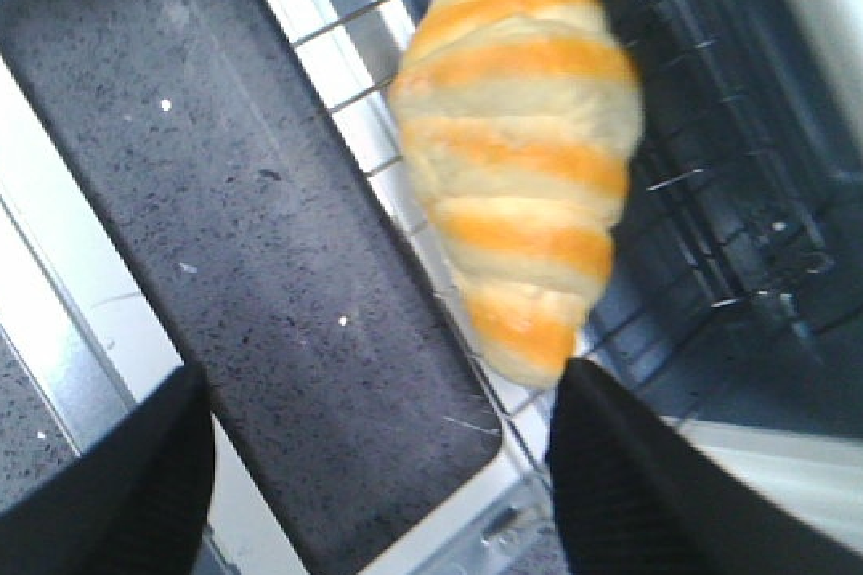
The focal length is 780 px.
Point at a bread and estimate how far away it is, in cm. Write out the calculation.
Pixel: (515, 110)
Endpoints: (415, 185), (639, 94)
Size in the image = sqrt((639 - 415)^2 + (185 - 94)^2) = 242 px
Actual size ≈ 7.2 cm
Distance = focal length * actual size / size in the image = 780 * 7.2 / 242 = 23.2 cm
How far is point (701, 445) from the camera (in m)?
0.279
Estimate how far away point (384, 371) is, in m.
0.317
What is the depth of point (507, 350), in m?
0.237
